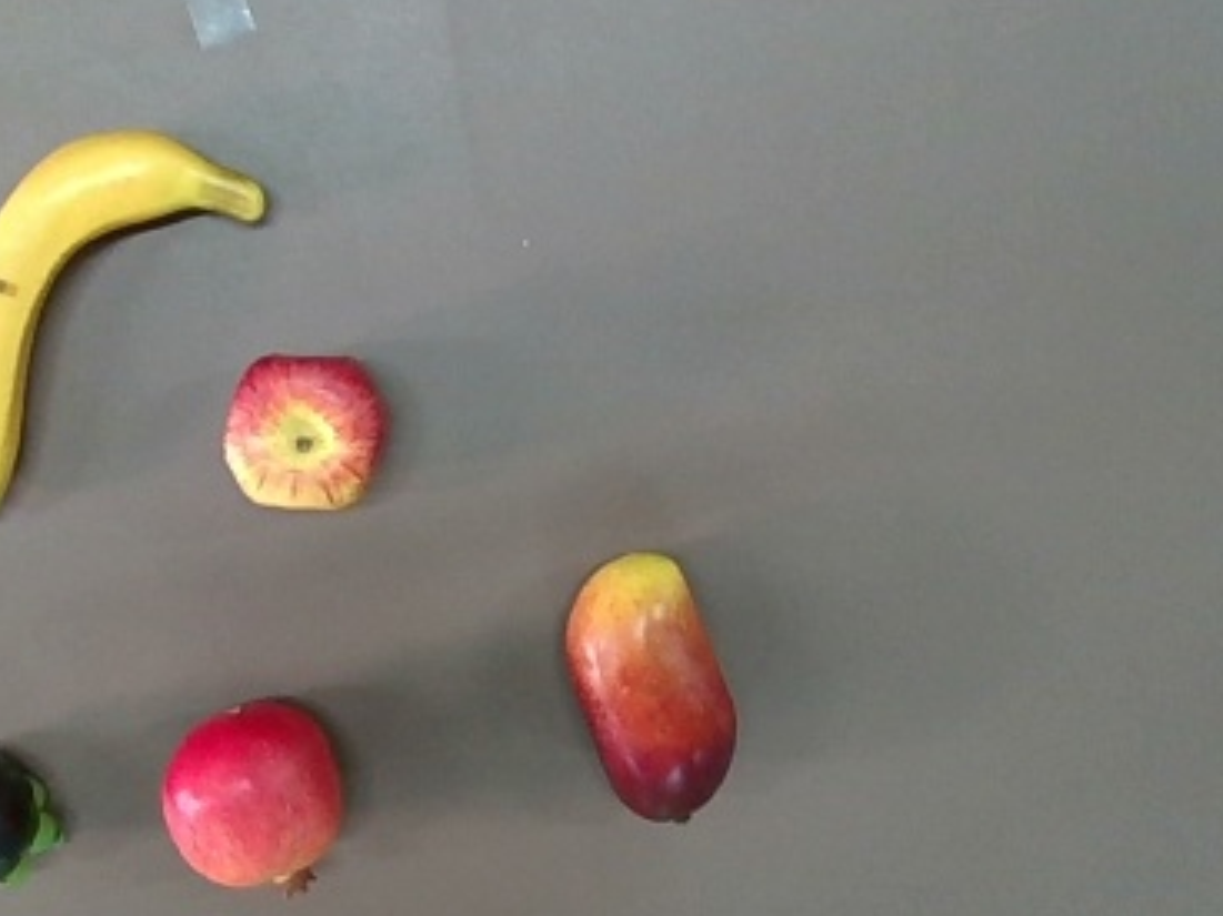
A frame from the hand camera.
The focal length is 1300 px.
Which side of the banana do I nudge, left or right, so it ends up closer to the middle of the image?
Left.
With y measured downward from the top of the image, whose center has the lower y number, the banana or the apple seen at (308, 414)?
The banana.
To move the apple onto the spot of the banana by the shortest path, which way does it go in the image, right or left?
Left.
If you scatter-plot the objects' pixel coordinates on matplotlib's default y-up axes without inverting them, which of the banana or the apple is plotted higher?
The apple.
